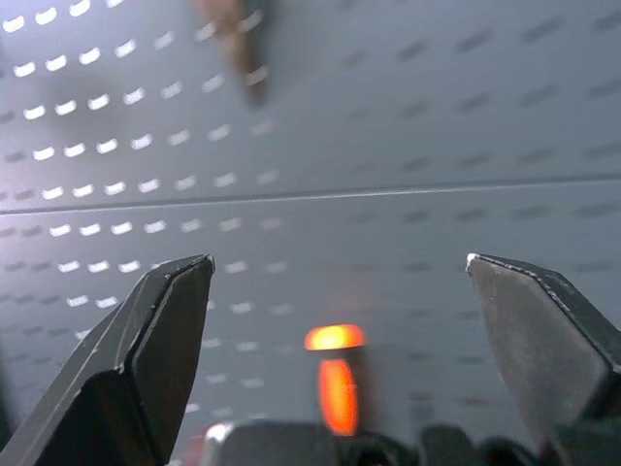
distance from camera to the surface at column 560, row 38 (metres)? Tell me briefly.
The range from the camera to the surface at column 560, row 38 is 0.160 metres.
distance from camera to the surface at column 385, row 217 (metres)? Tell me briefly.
The range from the camera to the surface at column 385, row 217 is 0.196 metres.
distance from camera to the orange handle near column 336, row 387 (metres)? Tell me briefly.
The range from the camera to the orange handle near column 336, row 387 is 0.220 metres.
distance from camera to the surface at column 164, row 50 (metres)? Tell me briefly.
The range from the camera to the surface at column 164, row 50 is 0.205 metres.
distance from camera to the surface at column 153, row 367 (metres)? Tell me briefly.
The range from the camera to the surface at column 153, row 367 is 0.069 metres.
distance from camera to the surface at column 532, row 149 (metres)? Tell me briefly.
The range from the camera to the surface at column 532, row 149 is 0.173 metres.
